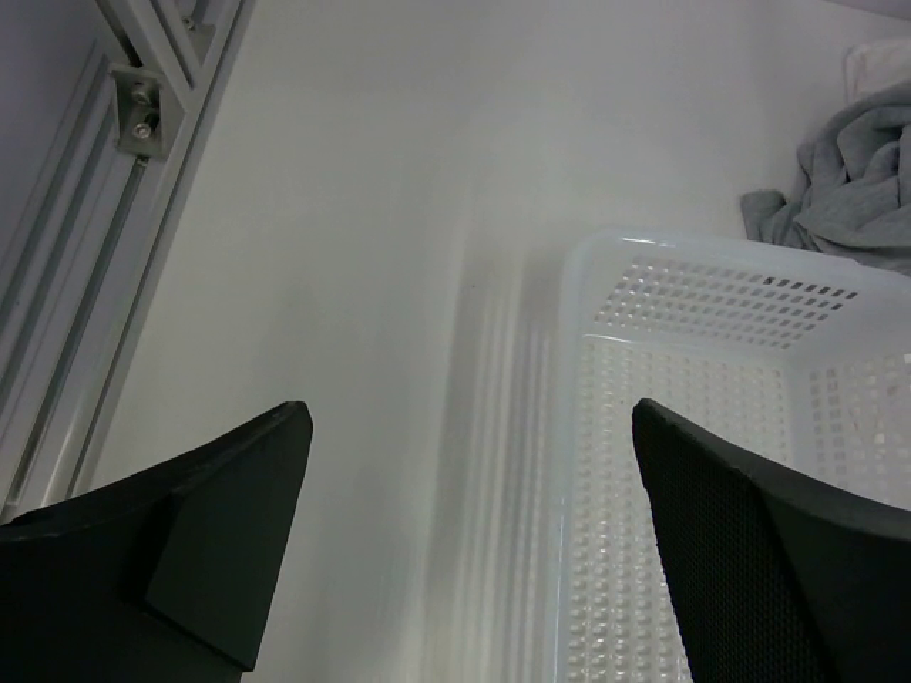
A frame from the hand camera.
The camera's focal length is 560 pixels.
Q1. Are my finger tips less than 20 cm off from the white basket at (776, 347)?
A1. No

